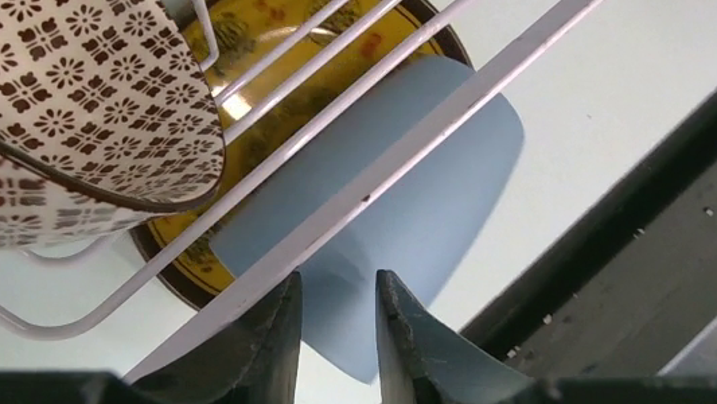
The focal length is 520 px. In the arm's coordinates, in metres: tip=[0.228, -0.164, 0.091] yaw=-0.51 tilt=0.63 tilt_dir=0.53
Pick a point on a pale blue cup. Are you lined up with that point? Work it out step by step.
Pale blue cup: at (416, 232)
Going straight down, the gripper lands at: (317, 253)
Error right in the picture ≈ 0.034 m
Error up in the picture ≈ 0.002 m
Picture right, in the arm's axes = (cos(yaw), sin(yaw)) = (cos(-0.51), sin(-0.51)) = (0.873, -0.488)
Picture up, in the arm's axes = (-sin(yaw), cos(yaw)) = (0.488, 0.873)
Move = error right × picture right + error up × picture up = 0.034 × (0.873, -0.488) + 0.002 × (0.488, 0.873) = (0.031, -0.015) m
New position = tip + move = (0.228, -0.164) + (0.031, -0.015) = (0.259, -0.179) m
Length of the move = √(0.031² + (-0.015)²) = 0.034 m
Lined up (within 0.02 m)? 0.034 ≥ 0.02, so no
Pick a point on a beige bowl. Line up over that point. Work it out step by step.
Beige bowl: at (55, 73)
Going straight down, the gripper lands at: (317, 253)
Error right in the picture ≈ -0.071 m
Error up in the picture ≈ 0.054 m
Picture right, in the arm's axes = (cos(yaw), sin(yaw)) = (cos(-0.51), sin(-0.51)) = (0.873, -0.488)
Picture up, in the arm's axes = (-sin(yaw), cos(yaw)) = (0.488, 0.873)
Move = error right × picture right + error up × picture up = -0.071 × (0.873, -0.488) + 0.054 × (0.488, 0.873) = (-0.036, 0.082) m
New position = tip + move = (0.228, -0.164) + (-0.036, 0.082) = (0.192, -0.082) m
Length of the move = √((-0.036)² + 0.082²) = 0.090 m
Already lined up (within 0.02 m)? 0.090 ≥ 0.02, so no
